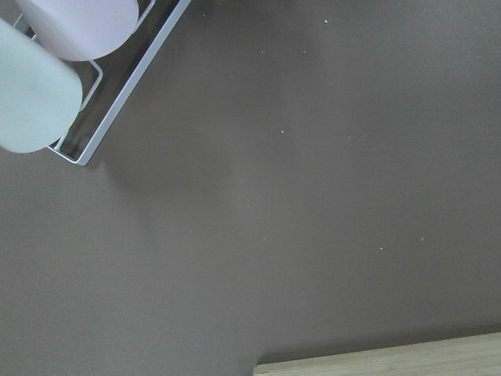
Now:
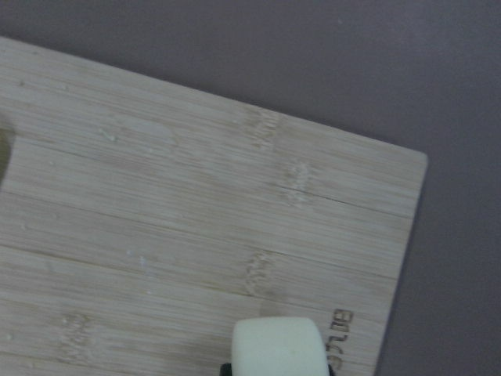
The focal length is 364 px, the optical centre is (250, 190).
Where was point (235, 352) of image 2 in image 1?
out of view
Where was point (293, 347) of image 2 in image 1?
out of view
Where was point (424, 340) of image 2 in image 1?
out of view
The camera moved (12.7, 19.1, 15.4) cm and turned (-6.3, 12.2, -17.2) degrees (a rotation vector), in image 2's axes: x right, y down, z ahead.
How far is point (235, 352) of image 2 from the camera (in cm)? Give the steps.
Match in image 1: out of view, so can't triangulate
Estimated depth ≈ 13.7 cm
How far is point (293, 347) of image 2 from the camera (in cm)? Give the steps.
Match in image 1: out of view, so can't triangulate
Estimated depth ≈ 13.6 cm
